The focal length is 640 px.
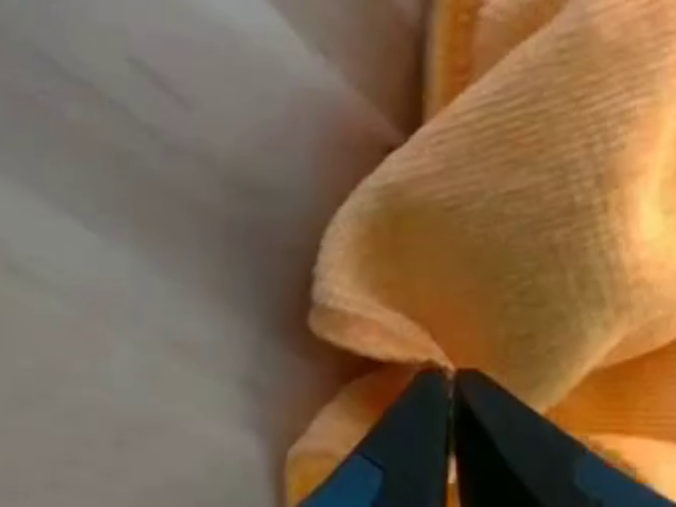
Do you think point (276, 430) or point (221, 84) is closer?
point (221, 84)

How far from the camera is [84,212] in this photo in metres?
0.10

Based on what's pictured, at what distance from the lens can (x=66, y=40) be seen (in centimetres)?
9.2

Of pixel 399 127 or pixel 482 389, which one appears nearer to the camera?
pixel 482 389

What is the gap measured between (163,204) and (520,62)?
0.195 feet

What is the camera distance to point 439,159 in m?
0.10

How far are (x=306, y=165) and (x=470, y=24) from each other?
0.04 m

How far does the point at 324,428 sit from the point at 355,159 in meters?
0.05

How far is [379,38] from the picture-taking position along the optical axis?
4.54 inches

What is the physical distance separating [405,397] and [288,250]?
3.7cm

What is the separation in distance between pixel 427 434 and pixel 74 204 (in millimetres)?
60

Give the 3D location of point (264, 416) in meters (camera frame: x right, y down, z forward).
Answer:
(-0.013, 0.031, 0.121)

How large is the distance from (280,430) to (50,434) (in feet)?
0.13

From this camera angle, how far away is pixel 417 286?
11.0cm

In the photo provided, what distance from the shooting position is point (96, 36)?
0.09m

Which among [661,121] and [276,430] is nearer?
[661,121]

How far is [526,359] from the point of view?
0.11 meters

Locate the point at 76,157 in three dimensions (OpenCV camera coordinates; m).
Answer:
(-0.037, -0.014, 0.096)

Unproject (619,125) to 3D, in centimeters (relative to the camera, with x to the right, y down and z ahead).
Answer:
(4.3, -2.0, 9.6)

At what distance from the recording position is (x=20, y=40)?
8.9 cm

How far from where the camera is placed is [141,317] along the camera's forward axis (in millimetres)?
106
